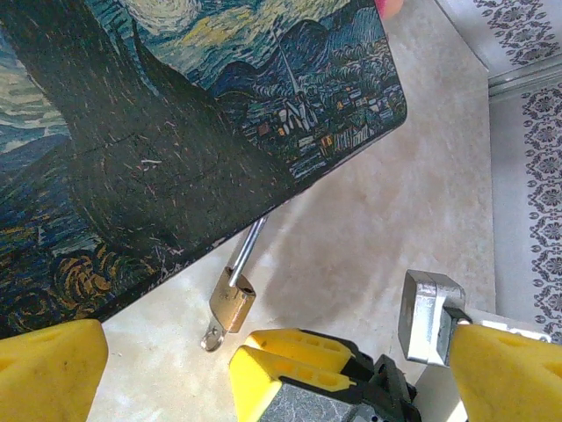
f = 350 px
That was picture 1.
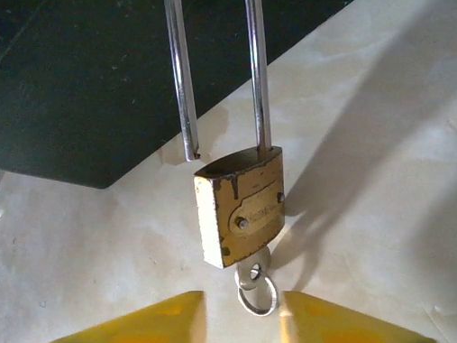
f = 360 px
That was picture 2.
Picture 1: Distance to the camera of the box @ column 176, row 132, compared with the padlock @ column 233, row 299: closer.
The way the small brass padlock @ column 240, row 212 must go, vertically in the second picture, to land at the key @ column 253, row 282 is down.
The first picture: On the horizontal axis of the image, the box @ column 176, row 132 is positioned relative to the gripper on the left.
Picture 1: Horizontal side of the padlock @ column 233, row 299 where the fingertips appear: right
